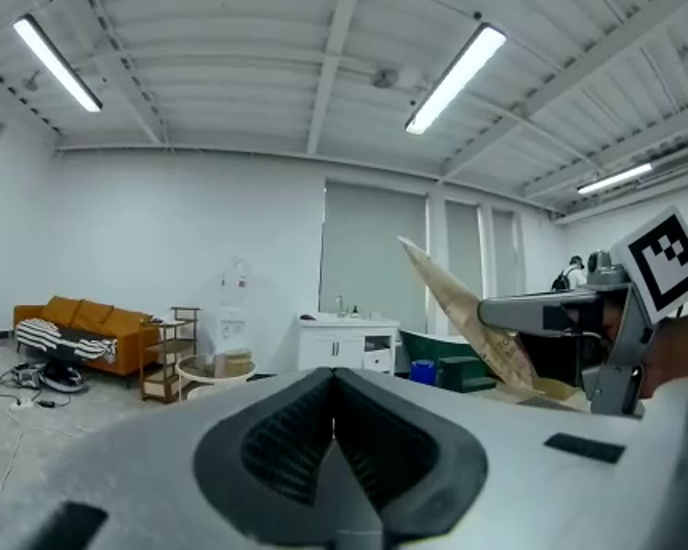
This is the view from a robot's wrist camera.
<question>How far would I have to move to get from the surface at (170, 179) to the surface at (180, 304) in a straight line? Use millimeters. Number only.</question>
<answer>1594</answer>
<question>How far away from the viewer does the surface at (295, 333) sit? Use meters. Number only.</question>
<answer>2.767</answer>
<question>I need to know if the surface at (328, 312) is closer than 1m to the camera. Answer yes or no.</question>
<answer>No</answer>
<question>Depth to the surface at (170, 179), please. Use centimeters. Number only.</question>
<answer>250.0</answer>
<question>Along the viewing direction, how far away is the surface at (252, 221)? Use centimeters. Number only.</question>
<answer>274.4</answer>
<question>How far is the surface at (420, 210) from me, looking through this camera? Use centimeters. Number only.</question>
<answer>345.5</answer>
